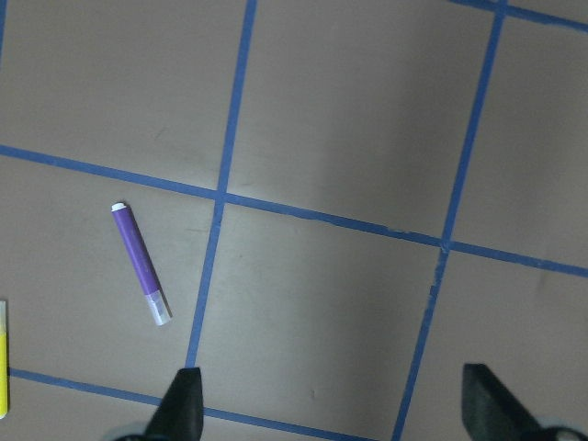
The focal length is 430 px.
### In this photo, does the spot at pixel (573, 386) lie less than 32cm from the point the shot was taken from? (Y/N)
N

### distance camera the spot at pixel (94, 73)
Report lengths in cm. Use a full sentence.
The camera sees the spot at pixel (94, 73) at a depth of 42.3cm.

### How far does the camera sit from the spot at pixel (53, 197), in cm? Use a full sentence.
The distance from the camera to the spot at pixel (53, 197) is 43.9cm.

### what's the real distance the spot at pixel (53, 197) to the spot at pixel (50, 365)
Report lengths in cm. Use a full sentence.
Measured point to point, the spot at pixel (53, 197) and the spot at pixel (50, 365) are 18.4cm apart.

